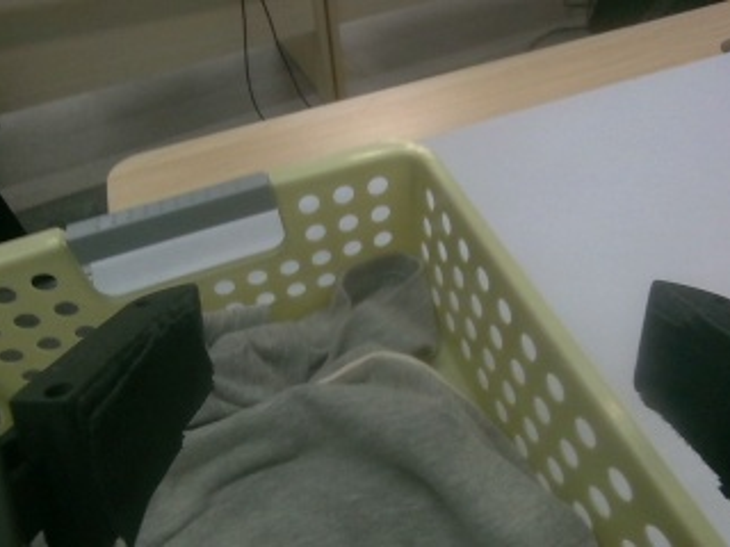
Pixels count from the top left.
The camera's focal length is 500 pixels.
the grey cloth @ (345, 445) camera depth ... 0.171 m.
nearer to lens (pixel (26, 308) / pixel (99, 203)) ... Pixel (26, 308).
nearer the camera, pixel (491, 507) or pixel (550, 151) ... Pixel (491, 507).
camera distance pixel (256, 468) minus pixel (610, 411) ... 0.055 m.
the grey cloth @ (345, 445) ↔ pixel (550, 151) distance ... 0.244 m.
